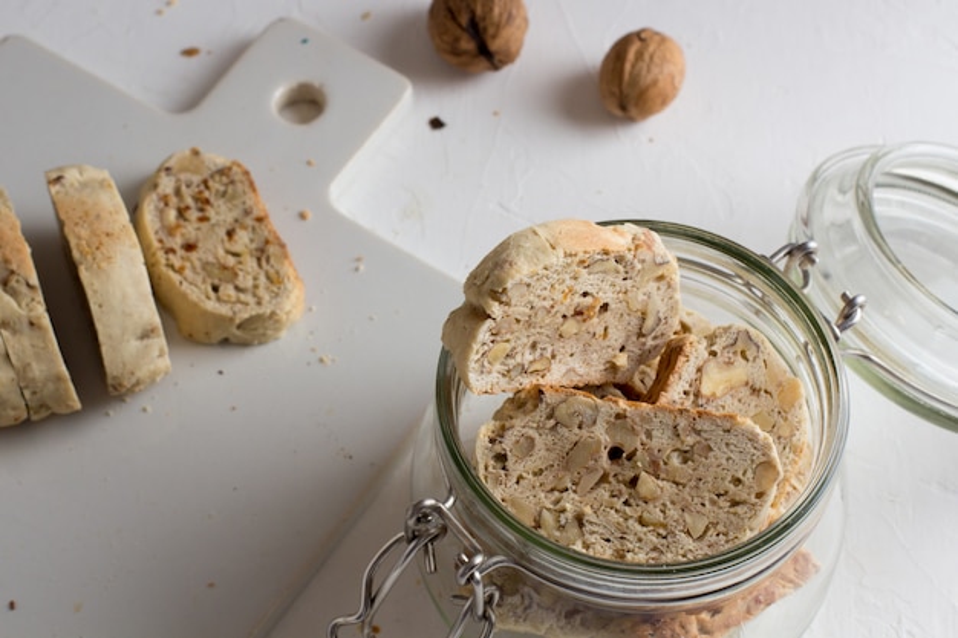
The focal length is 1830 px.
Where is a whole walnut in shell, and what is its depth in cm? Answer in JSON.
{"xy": [641, 74], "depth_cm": 67.0}
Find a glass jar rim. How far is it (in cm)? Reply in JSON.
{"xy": [720, 562], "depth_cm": 46.8}
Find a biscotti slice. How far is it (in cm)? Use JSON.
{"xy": [626, 473], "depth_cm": 49.7}
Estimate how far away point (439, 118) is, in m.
0.69
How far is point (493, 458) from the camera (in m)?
0.50
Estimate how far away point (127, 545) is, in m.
0.57
